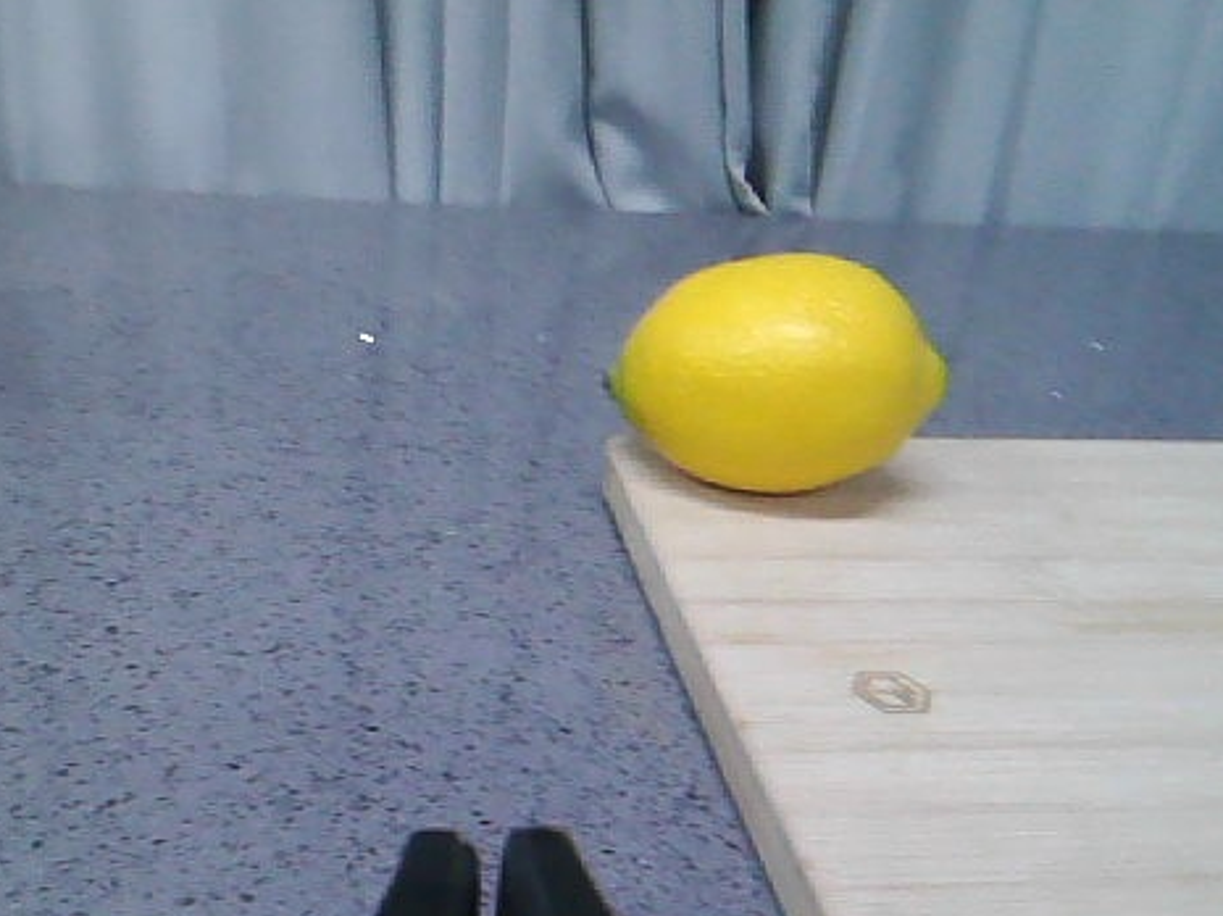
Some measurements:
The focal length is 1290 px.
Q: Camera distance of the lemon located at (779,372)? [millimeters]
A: Looks like 342 millimeters.
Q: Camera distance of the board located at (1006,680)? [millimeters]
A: Looks like 306 millimeters.
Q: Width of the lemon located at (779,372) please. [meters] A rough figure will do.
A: About 0.07 meters.
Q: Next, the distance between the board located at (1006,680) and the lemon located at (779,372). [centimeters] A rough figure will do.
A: It comes to 10 centimeters.
